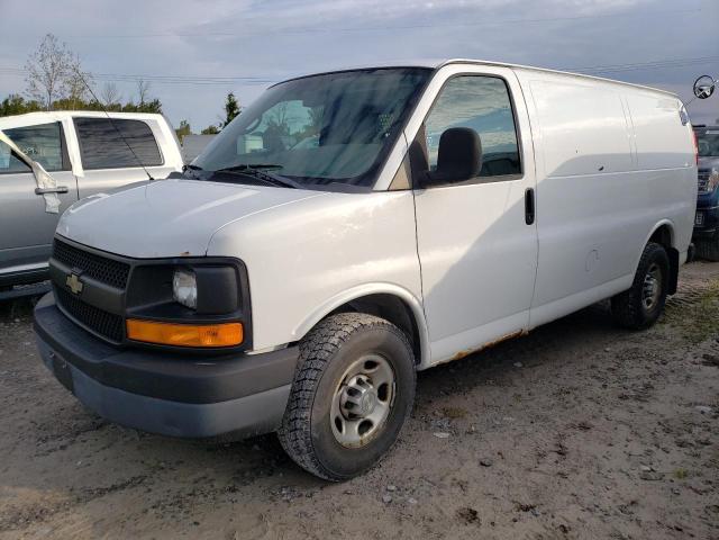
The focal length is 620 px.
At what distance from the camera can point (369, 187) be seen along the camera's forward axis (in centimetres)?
301

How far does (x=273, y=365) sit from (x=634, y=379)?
2987 mm

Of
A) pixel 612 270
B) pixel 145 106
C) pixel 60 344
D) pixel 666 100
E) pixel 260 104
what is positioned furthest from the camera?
pixel 145 106

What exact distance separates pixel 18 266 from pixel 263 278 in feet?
13.8

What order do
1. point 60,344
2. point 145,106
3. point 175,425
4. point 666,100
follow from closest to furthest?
point 175,425 → point 60,344 → point 666,100 → point 145,106

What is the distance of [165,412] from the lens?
8.26ft

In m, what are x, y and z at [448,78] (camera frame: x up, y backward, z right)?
(1.06, -3.45, 0.49)

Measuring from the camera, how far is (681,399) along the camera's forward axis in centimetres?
408

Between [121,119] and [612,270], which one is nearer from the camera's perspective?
[612,270]

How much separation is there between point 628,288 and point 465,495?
2.92 metres

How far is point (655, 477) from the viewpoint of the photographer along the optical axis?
3119 mm

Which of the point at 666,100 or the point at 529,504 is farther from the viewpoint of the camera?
the point at 666,100

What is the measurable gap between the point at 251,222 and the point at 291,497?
1321 mm

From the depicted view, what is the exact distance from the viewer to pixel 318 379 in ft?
9.04

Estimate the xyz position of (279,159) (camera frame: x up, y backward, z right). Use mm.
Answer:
(609, -3438, -442)

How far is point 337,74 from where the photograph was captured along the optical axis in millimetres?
3746

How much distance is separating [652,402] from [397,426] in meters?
1.89

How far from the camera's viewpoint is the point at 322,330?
2.84 m

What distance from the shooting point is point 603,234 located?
179 inches

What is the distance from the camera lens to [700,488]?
9.89 ft

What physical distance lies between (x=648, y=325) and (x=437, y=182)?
3.40 metres

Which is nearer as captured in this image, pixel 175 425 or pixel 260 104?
pixel 175 425

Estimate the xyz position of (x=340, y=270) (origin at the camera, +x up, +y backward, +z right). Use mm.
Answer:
(-3, -2846, -84)
